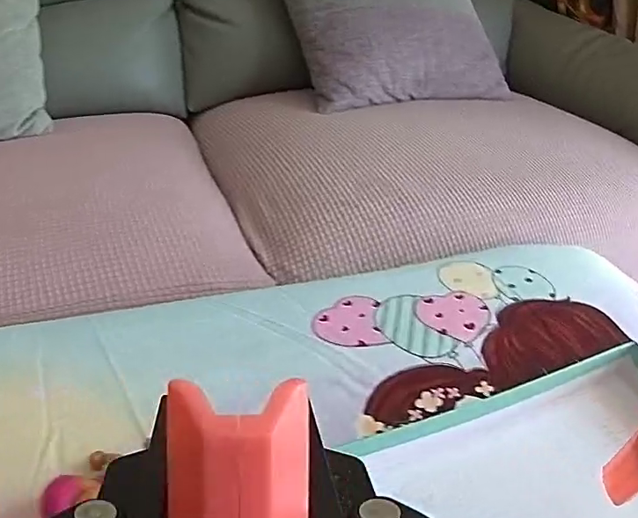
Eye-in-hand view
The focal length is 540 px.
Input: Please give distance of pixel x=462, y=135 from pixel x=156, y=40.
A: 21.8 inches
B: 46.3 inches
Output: A
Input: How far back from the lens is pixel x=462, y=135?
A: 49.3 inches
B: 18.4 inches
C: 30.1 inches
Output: C
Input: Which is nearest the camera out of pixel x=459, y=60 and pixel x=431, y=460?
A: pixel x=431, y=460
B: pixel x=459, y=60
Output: A
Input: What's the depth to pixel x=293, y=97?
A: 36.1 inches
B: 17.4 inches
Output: A
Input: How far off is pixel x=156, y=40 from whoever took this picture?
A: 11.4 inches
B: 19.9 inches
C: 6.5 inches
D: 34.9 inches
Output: D
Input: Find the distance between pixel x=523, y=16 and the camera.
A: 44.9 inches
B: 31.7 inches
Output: A
